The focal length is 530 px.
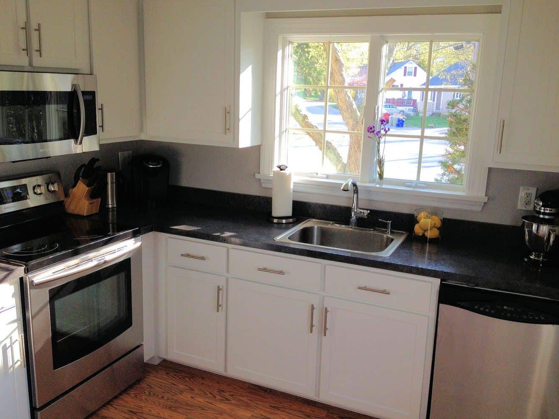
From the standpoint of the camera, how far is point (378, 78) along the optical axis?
112 inches

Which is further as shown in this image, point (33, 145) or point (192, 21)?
point (192, 21)

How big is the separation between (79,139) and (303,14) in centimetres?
137

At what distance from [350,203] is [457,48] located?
98 centimetres

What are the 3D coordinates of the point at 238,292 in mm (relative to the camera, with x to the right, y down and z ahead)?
(-209, 427, 2710)

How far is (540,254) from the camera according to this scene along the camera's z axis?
237 cm

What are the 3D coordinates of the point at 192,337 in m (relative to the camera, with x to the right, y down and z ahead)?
(-0.48, 0.70, 2.89)

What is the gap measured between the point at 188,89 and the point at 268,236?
0.96 m

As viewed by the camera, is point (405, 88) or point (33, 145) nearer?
point (33, 145)

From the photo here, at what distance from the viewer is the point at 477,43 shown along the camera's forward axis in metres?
2.65

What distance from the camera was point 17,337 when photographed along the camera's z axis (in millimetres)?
2114

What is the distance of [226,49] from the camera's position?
9.24 feet

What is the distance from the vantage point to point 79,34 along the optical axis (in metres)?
2.62

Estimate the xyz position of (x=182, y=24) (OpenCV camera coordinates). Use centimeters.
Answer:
(-52, -101, 288)

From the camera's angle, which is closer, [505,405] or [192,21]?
[505,405]

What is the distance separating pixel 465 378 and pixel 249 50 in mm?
1952

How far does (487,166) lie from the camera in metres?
2.41

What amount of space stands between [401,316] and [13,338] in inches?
64.1

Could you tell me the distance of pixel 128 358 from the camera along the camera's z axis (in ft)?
9.00

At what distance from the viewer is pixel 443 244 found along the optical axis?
2.67 meters

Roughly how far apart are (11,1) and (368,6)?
1595 mm
